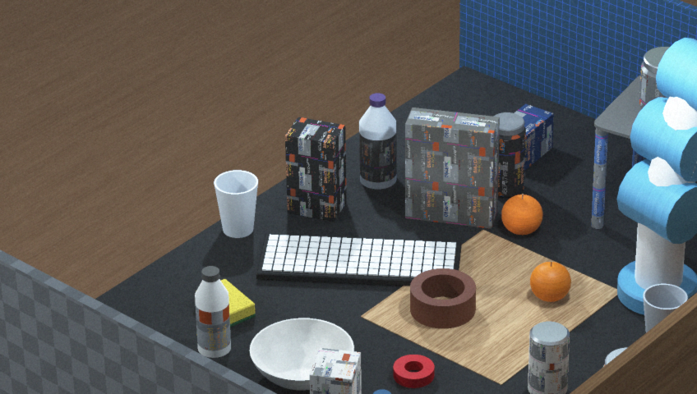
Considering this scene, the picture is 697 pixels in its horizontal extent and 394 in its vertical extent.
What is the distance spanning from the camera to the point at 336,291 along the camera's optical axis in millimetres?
4583

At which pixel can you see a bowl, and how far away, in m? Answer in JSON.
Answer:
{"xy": [295, 350], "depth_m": 4.420}

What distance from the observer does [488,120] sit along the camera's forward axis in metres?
4.67

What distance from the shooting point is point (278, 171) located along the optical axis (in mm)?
6120

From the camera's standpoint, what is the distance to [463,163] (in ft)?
15.35

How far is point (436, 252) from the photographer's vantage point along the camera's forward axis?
4.65m

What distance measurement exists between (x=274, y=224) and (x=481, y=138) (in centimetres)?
42.5

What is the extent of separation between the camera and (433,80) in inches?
254.63

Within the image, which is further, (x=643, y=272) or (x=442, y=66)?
(x=442, y=66)

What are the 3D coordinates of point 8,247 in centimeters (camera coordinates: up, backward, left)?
(-11.5, -586.9, 77.1)

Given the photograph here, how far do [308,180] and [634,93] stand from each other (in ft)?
2.01

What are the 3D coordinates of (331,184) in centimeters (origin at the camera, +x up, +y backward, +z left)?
(2.3, -472.4, 3.1)

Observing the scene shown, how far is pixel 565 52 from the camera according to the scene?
5.04 metres

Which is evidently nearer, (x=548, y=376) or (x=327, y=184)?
(x=548, y=376)

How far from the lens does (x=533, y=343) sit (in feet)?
13.98

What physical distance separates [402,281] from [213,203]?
58.67 inches

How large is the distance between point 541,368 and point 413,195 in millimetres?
585
